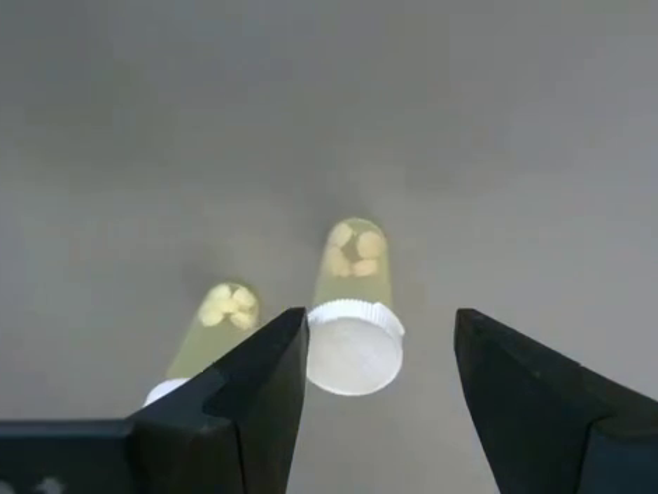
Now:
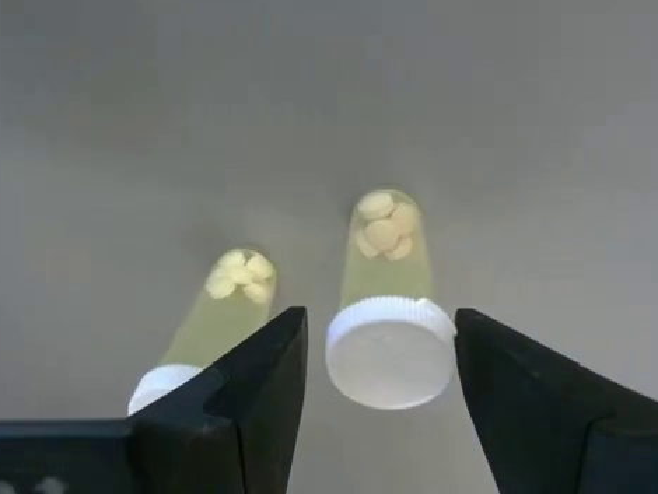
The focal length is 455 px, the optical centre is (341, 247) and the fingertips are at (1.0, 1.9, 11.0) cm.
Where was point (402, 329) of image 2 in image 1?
[356, 324]
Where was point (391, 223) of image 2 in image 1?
[355, 247]
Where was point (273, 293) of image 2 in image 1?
[256, 319]
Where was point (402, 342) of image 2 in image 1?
[357, 335]
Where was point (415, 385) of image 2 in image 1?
[372, 373]
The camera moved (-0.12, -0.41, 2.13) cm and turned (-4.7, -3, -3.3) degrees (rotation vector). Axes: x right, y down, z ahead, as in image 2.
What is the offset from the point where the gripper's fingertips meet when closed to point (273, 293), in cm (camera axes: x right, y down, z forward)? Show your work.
In image 1: (256, 319)
Lens distortion: small
Corrected for the turn = (256, 319) rotated by (4.7, 3, 3.3) degrees = (278, 276)
Parallax in y = 276 - 293 = -17 px
Pixels from centre = 276 - 247 = 29 px
Depth = (focal length * move down - pixels from centre * move ahead) / parallax = (455 * (-0.41) - 29 * 2.13) / (-17) = (-186.55 - 61.77) / (-17) = -248.32 / (-17) = 14.6 cm
Right of the camera = (x - centre x) * depth / focal length = (273 - 341) * 14.6 / 455 = -2.2 cm
Down from the camera = (y - centre y) * depth / focal length = (293 - 247) * 14.6 / 455 = 1.5 cm
From the fingertips = (right, down, depth) - fingertips = (-2.2, 1.5, 14.6) - (1.0, 1.9, 11.0) = (-3.2, -0.4, 3.6) cm
Would closing now pinch that exact spot? no
